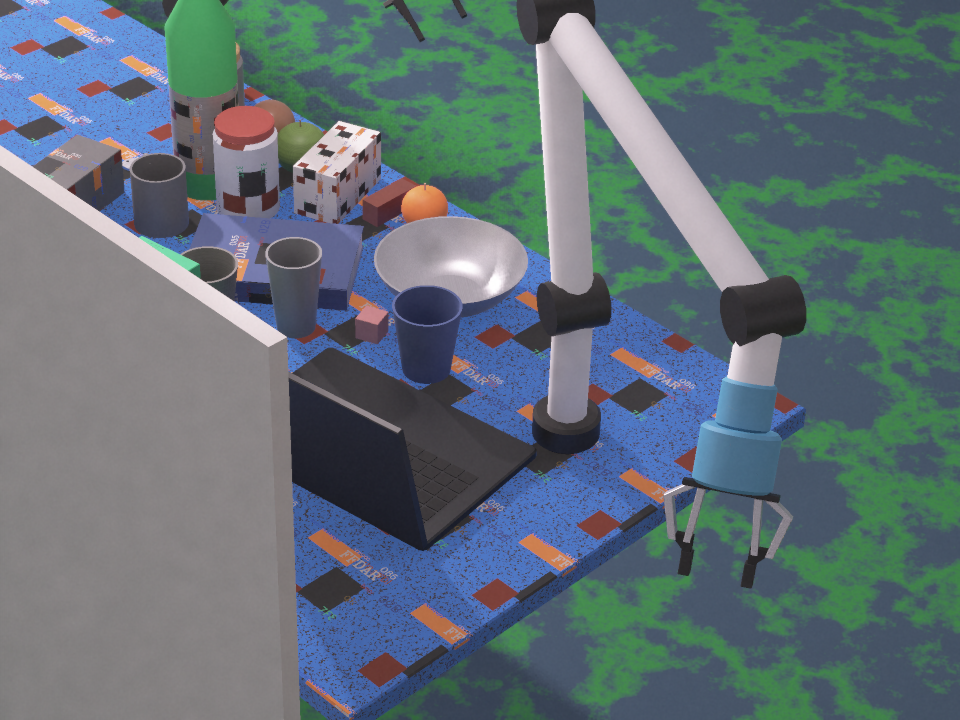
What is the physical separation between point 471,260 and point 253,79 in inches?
76.45

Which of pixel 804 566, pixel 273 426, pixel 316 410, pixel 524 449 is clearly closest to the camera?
pixel 273 426

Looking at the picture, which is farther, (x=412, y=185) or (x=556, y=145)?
(x=412, y=185)

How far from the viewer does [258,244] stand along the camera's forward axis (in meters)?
2.735

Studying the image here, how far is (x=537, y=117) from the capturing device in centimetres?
448.3

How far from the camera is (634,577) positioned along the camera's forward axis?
339.2 cm

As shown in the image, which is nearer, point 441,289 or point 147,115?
point 441,289

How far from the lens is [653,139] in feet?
7.165

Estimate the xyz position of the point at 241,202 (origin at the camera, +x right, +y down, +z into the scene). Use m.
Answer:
(-0.304, -0.201, 2.796)

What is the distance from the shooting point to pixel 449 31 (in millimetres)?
4762

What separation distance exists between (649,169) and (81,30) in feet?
4.320

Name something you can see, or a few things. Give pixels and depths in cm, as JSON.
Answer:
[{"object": "laptop", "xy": [376, 453], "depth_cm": 224.6}]

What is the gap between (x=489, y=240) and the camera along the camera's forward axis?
274.1 cm

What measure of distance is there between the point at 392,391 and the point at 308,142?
1.604 ft

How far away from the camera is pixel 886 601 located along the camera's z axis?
11.035 ft

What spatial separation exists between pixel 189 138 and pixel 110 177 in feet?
0.386

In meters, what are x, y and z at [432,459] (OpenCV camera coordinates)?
(-0.053, 0.110, 2.439)

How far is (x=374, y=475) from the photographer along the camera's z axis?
228.3cm
